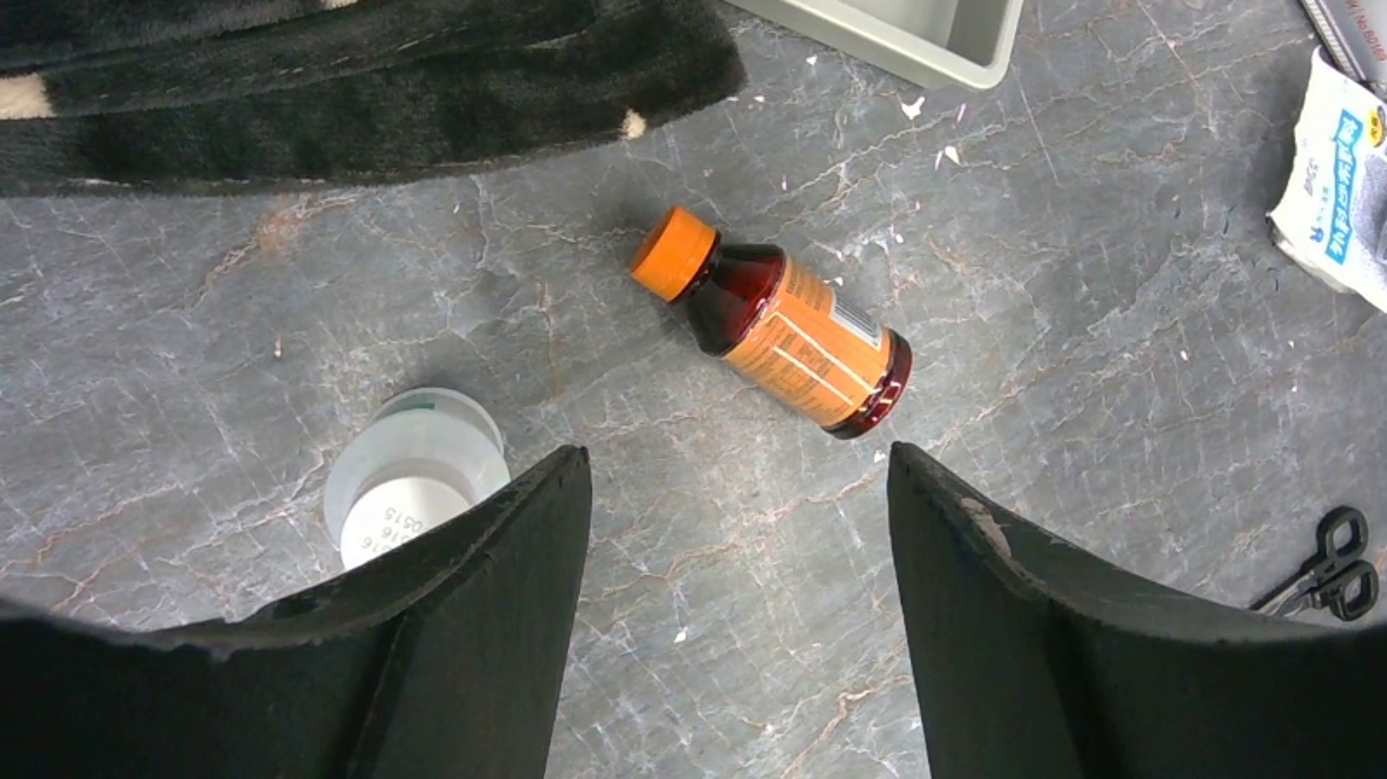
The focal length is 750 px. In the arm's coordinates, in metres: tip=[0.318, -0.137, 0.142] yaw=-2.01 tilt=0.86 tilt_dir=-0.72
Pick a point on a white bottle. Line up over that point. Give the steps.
White bottle: pixel (419, 468)
Where the gripper would land: (628, 395)
Offset right in the picture ≈ -0.063 m
Offset up in the picture ≈ -0.005 m
Picture right, in the arm's axes = (cos(yaw), sin(yaw)) = (cos(-2.01), sin(-2.01)) = (-0.425, -0.905)
Picture up, in the arm's axes = (-sin(yaw), cos(yaw)) = (0.905, -0.425)
Move = offset right × picture right + offset up × picture up = -0.063 × (-0.425, -0.905) + (-0.005) × (0.905, -0.425) = (0.022, 0.059) m
Target = tip + move = (0.318, -0.137) + (0.022, 0.059) = (0.340, -0.078) m
Length of the move = √(0.022² + 0.059²) = 0.063 m
Lined up before moving (within 0.02 m)? 0.063 ≥ 0.02, so no
